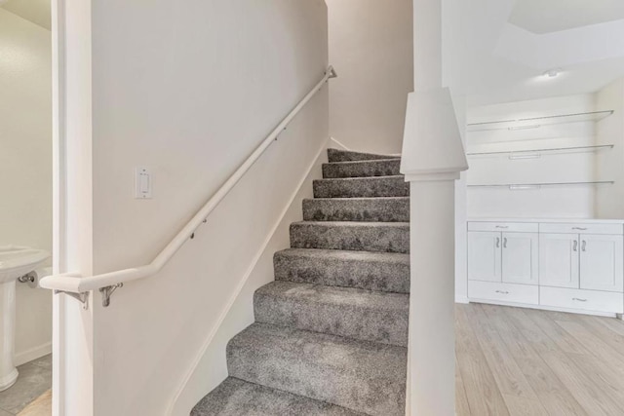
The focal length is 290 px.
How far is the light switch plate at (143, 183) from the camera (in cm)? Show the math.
Opposite edges: (143, 167), (143, 198)
Actual size ≈ 11.4 cm
Size in pixels = 198 − 167 = 31 px
Distance = focal length × actual size ÷ size in pixels = 290 × 11.4 ÷ 31 = 106.6 cm
